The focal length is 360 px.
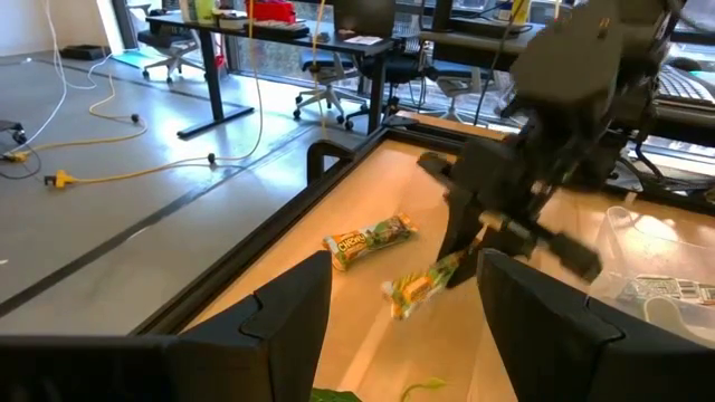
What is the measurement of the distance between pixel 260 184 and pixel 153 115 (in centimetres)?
152.5

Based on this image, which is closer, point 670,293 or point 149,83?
point 670,293

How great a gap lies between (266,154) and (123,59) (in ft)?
9.68

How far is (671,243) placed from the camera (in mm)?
474

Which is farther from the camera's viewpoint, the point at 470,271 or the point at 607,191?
the point at 607,191

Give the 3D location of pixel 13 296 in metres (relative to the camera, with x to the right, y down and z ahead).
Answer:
(-1.334, 0.354, 1.379)

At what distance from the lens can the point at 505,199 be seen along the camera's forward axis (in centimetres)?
27.2

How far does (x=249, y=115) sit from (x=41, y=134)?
4.799 feet

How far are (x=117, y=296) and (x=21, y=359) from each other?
1684 millimetres

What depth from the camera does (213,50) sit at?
109.97 inches

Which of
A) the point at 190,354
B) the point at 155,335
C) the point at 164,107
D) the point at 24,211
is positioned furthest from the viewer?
the point at 164,107

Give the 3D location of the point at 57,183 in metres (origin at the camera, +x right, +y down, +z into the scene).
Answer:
(-1.728, -0.119, 2.038)

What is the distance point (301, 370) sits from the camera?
0.08 m

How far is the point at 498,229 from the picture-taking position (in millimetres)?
295

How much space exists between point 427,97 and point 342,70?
2.347 ft

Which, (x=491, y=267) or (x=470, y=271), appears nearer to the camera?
(x=491, y=267)

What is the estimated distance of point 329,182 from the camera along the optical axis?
0.53 metres

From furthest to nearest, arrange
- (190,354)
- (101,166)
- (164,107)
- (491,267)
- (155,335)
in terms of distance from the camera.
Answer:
(164,107) > (101,166) > (155,335) > (491,267) > (190,354)

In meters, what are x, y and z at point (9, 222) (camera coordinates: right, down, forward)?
(-1.710, 0.089, 1.744)

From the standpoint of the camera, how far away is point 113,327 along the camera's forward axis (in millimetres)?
1284

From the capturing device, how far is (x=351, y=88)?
133.11 inches

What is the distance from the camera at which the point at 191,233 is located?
1.76 m

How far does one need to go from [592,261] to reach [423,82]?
2753 millimetres
